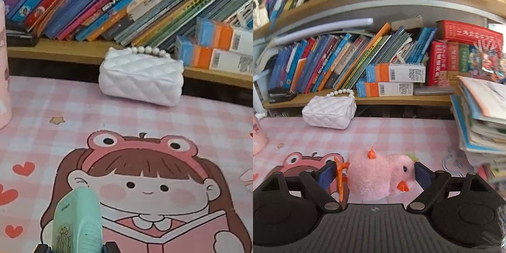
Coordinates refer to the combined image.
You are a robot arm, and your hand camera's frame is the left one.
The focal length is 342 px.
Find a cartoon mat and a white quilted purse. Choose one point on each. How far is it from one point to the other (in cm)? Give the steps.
Cartoon mat: pixel (170, 137), depth ≈ 44.3 cm
White quilted purse: pixel (140, 78), depth ≈ 47.3 cm
Difference in the image plane ≈ 9.5 cm
Depth difference = 47.3 - 44.3 = 3.0 cm
Total distance = sqrt(difference in the image plane^2 + depth difference^2) = sqrt(9.5^2 + 3.0^2) = 10.0 cm
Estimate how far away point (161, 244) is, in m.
0.303
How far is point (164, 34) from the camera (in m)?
0.572
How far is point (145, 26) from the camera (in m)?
0.578
